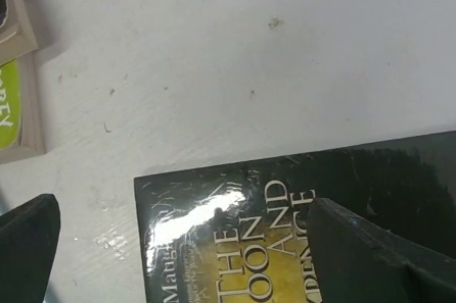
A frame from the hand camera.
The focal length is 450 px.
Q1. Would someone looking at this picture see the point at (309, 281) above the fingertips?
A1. No.

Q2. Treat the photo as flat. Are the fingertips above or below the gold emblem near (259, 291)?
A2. Above.

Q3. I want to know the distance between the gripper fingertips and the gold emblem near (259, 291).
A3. Around 15.7 cm.

